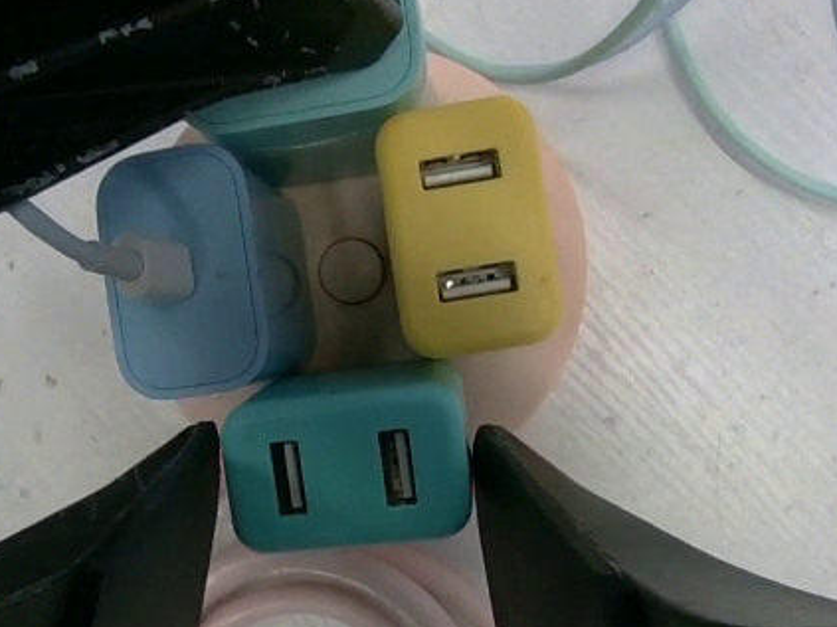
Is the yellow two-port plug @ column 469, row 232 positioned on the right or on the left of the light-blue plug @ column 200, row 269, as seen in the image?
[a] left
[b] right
b
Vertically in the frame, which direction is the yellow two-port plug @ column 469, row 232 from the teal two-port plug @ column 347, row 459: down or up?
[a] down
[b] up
b
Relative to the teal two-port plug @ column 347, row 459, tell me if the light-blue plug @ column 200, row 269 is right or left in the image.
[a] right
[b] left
b
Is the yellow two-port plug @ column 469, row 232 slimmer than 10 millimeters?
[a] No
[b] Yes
a
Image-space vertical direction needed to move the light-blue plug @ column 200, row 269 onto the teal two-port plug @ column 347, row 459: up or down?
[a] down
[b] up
a
